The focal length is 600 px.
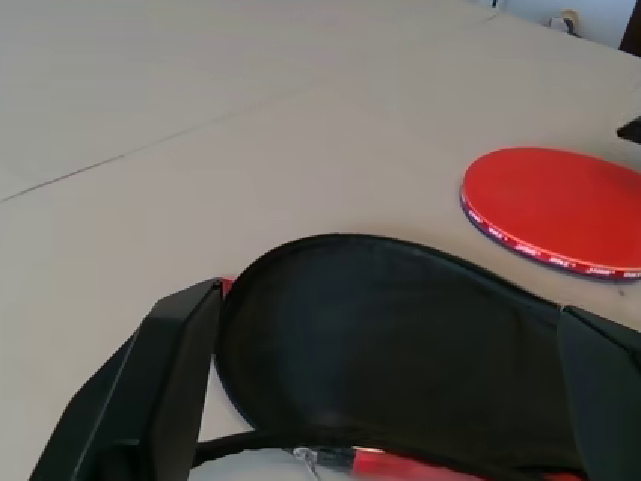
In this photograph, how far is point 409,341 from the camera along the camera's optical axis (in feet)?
1.07

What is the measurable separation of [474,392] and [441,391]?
1.7cm

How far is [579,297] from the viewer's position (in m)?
0.37

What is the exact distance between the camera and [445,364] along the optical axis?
31.5 centimetres

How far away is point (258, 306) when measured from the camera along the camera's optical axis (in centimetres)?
34.2

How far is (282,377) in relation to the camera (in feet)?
1.00

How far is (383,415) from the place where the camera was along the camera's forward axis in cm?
29.0

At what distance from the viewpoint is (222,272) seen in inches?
14.38

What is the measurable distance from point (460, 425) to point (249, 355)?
0.377ft

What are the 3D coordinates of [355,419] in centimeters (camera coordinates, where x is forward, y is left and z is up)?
(28.8, -1.7, -8.9)

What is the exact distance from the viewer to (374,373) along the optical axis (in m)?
0.31

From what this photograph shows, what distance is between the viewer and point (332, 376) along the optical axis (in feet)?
1.01

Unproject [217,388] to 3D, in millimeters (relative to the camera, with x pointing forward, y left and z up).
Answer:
(304, 53, -76)

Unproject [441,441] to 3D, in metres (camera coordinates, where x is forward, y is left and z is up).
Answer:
(0.278, -0.058, -0.096)
